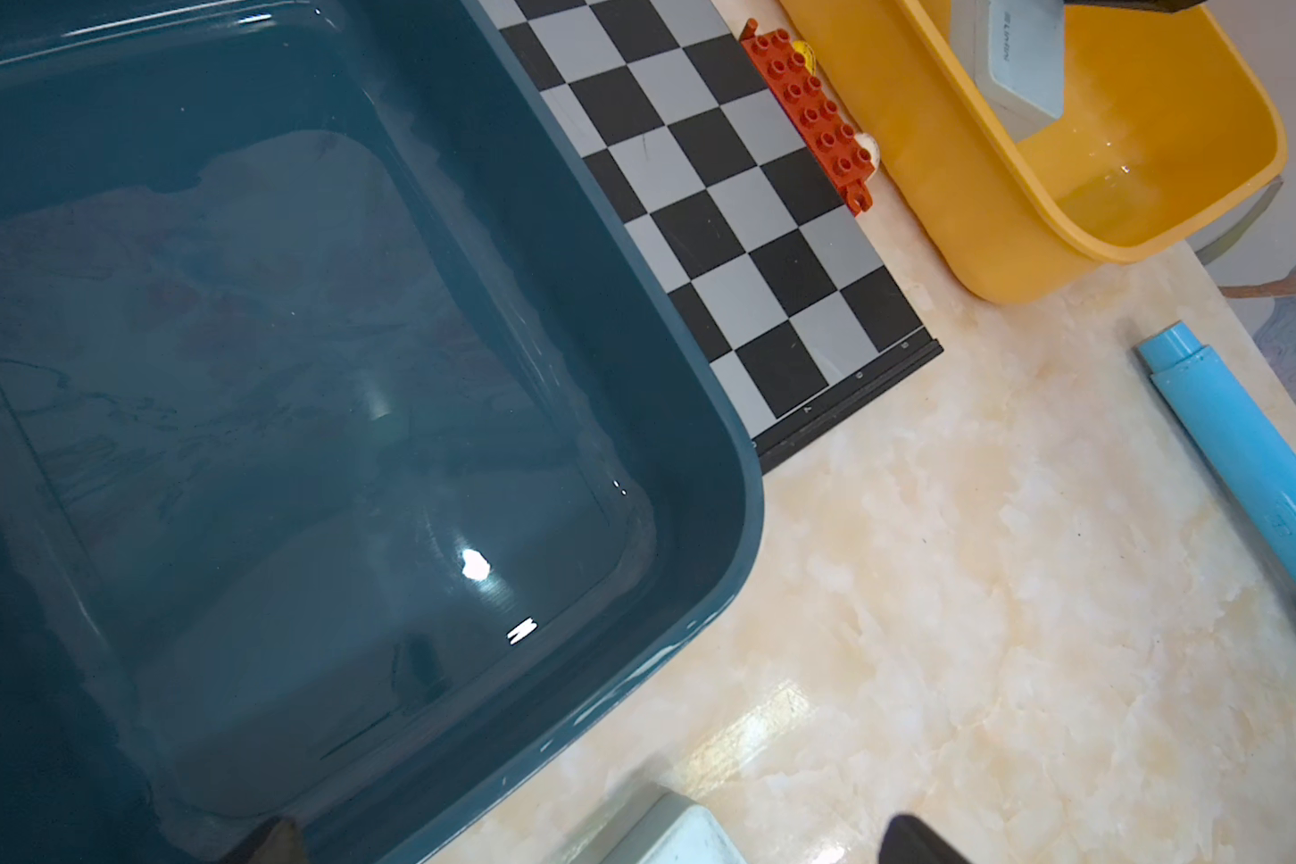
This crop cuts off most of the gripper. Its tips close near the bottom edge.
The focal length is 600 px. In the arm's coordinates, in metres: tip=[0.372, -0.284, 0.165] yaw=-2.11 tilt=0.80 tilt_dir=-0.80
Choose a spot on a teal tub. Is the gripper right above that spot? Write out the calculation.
Teal tub: pixel (209, 408)
Spot straight below the gripper: (522, 790)
Gap right in the image: about -0.119 m
Gap up in the image: about 0.126 m
Image right, in the arm's axes = (cos(yaw), sin(yaw)) = (cos(-2.11), sin(-2.11)) = (-0.513, -0.858)
Image up, in the arm's axes = (-sin(yaw), cos(yaw)) = (0.858, -0.513)
Move = gap right * image right + gap up * image up = -0.119 * (-0.513, -0.858) + 0.126 * (0.858, -0.513) = (0.169, 0.037) m
New position = tip + move = (0.372, -0.284) + (0.169, 0.037) = (0.541, -0.247) m
Distance to move = sqrt(0.169^2 + 0.037^2) = 0.173 m
Lined up (within 0.02 m)? 0.173 >= 0.02, so no
